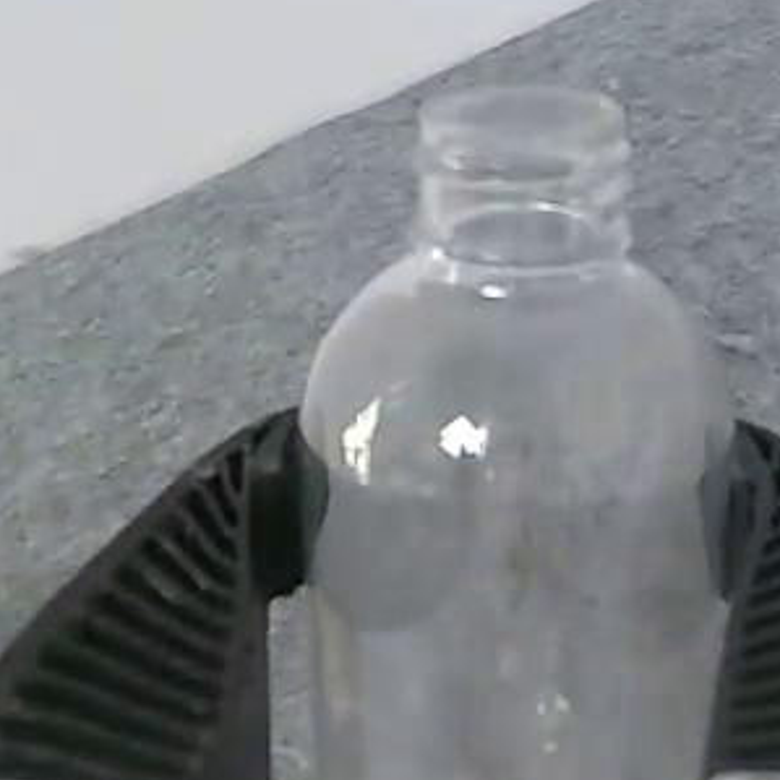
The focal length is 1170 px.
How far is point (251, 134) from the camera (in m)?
0.492
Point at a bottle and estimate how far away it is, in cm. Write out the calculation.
Pixel: (515, 416)
Opposite edges: (314, 464), (721, 464)
Apparent size = 721 - 314 = 407 px
Real size ≈ 4.2 cm
Distance = focal length × real size / apparent size = 1170 × 4.2 / 407 = 12.1 cm
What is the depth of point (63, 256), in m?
0.471
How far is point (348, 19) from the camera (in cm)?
48.6
